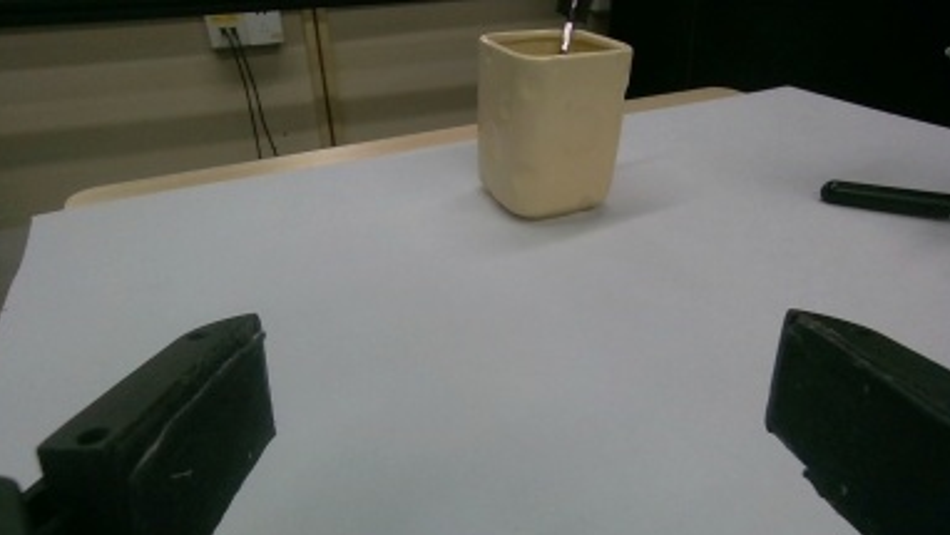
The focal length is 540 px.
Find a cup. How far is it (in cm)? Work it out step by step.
Position in the image: (553, 118)
Edge pixels: (478, 120), (620, 120)
Size in the image = 620 - 478 = 142 px
Real size ~ 9.5 cm
Distance from the camera = focal length * real size / size in the image = 540 * 9.5 / 142 = 36.1 cm
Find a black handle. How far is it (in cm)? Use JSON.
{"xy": [891, 197], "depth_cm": 38.4}
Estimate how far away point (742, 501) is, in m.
0.199
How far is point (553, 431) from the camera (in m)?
0.226
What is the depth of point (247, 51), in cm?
133.7
